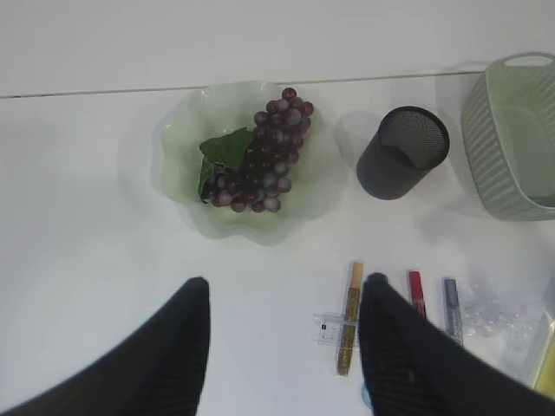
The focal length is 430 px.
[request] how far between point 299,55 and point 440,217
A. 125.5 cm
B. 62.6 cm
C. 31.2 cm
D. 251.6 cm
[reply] C
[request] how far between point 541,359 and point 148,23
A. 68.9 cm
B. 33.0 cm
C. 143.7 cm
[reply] A
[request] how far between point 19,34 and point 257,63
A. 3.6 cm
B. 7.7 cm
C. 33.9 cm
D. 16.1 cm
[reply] C
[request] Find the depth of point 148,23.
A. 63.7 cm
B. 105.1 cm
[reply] A
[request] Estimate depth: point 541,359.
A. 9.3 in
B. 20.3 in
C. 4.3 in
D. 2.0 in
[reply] B
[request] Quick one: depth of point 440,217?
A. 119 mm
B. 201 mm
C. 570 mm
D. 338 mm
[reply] C
